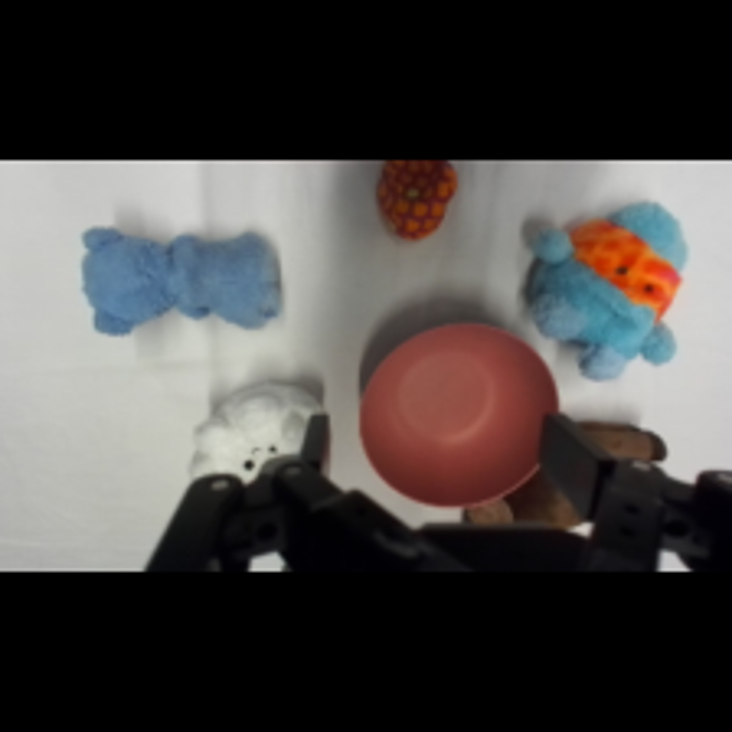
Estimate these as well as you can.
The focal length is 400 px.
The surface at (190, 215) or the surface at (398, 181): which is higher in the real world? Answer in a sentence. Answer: The surface at (398, 181) is higher.
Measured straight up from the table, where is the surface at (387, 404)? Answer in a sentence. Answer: It's 1.8 centimetres up.
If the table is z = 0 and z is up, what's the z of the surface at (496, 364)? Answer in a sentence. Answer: Its height is 1.7 centimetres.
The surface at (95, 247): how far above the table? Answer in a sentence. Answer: It's 6.0 centimetres up.
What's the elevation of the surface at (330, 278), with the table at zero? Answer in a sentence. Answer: It's 0.0 centimetres up.
